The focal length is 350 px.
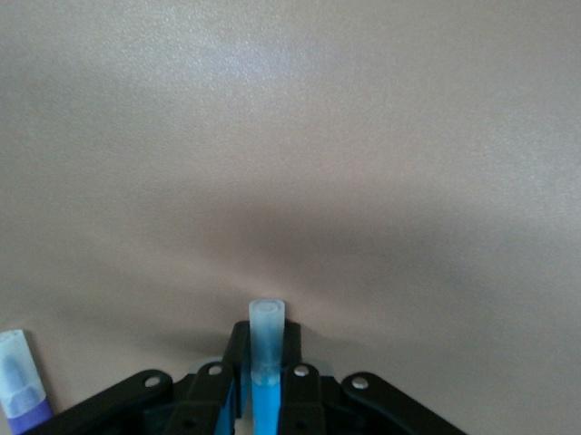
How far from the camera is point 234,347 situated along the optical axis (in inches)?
5.35

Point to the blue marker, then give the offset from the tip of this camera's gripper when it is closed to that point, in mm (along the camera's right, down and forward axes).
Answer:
[268,349], offset (1, -5, -18)

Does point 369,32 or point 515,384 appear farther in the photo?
point 515,384

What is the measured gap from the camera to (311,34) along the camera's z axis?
0.434 feet

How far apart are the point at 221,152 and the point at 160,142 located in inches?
1.00

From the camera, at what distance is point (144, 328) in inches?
6.28

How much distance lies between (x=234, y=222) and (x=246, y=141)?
34 mm

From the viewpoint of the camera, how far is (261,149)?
14.2cm

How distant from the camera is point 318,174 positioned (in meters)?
0.143

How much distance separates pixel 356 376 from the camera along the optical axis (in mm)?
112

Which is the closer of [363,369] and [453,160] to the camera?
[453,160]

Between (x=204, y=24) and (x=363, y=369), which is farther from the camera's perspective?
(x=363, y=369)

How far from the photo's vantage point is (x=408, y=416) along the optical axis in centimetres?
9.5

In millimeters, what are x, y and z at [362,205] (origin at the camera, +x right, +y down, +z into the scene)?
(29, -6, 146)

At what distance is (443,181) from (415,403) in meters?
0.085

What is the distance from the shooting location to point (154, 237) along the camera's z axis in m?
0.150

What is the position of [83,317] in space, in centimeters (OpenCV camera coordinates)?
(-9.5, 4.5, 15.9)

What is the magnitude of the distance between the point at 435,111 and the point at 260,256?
0.092m
